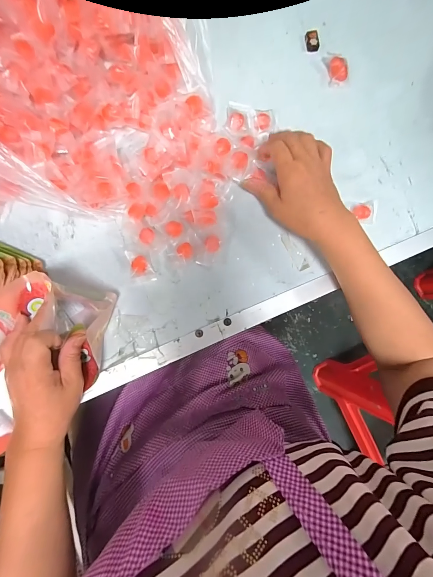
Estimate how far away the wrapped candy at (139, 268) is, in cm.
34.6
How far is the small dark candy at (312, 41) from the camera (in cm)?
40.5
